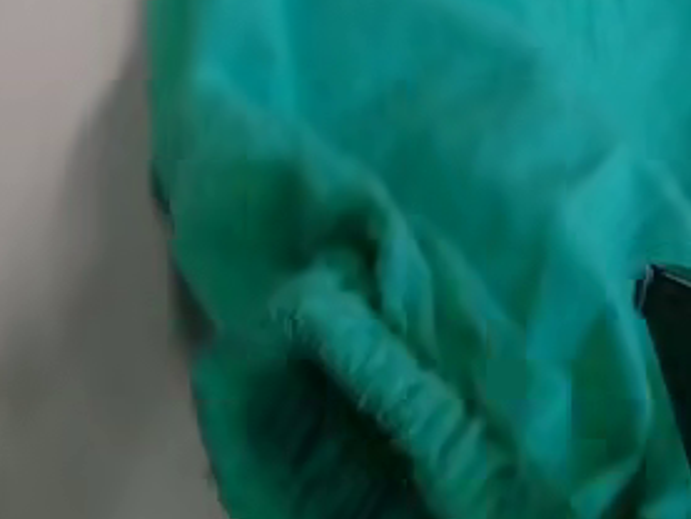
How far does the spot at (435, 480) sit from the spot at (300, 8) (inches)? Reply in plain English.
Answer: The 3D distance between the spot at (300, 8) and the spot at (435, 480) comes to 3.8 inches.
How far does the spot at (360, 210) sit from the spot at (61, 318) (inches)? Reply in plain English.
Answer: The 3D distance between the spot at (61, 318) and the spot at (360, 210) comes to 1.7 inches.
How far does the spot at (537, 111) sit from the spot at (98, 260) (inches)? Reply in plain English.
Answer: The 3D distance between the spot at (98, 260) and the spot at (537, 111) comes to 2.8 inches.
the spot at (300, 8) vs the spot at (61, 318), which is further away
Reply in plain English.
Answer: Comparing how far the spot at (300, 8) and the spot at (61, 318) are from the camera, the farther is the spot at (300, 8).
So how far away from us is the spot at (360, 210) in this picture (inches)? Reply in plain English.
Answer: In this image, the depth of the spot at (360, 210) is roughly 5.2 inches.
